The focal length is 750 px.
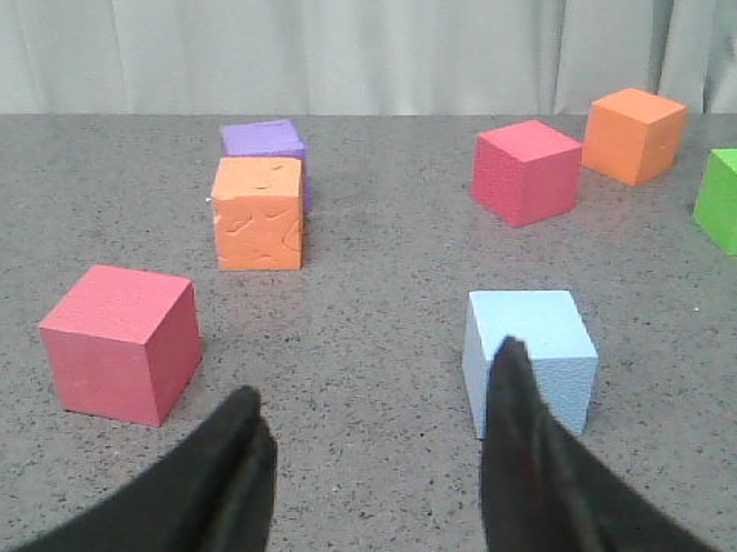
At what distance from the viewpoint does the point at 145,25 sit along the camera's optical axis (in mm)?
738

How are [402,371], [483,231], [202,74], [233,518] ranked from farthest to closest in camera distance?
[202,74] > [483,231] > [402,371] > [233,518]

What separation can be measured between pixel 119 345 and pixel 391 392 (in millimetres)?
155

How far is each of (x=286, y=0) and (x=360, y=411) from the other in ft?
1.509

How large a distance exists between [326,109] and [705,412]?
0.501 m

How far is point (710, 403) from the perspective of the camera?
1.443 ft

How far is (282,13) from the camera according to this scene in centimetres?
73.8

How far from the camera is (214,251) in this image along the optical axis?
57.3 centimetres

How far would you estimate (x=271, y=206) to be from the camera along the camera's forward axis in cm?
52.2

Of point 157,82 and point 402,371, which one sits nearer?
point 402,371

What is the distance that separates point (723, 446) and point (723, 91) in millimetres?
516

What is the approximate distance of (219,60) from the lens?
761mm

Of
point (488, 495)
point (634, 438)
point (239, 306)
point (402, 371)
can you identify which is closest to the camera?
point (488, 495)

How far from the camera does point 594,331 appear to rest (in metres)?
0.495

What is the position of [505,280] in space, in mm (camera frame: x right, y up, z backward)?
(100, -3, -545)

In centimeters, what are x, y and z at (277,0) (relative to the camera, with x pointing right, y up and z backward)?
(-8.7, 26.5, -73.2)

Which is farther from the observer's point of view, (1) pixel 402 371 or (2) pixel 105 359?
(1) pixel 402 371

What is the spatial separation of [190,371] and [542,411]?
1.238ft

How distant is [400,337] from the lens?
49.1 cm

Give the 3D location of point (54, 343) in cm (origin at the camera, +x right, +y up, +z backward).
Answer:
(-16.5, -3.6, -40.6)

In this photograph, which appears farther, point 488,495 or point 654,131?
point 654,131

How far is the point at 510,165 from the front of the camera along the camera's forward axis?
23.00 inches

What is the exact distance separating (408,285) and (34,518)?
0.275 meters
